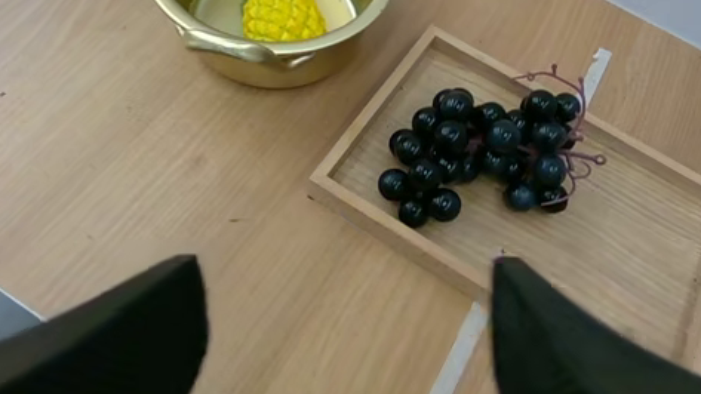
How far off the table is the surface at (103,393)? 10.0 in
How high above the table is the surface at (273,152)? 0.0 in
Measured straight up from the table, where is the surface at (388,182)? 1.3 in
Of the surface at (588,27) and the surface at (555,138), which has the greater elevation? the surface at (555,138)
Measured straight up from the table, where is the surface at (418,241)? 0.9 in
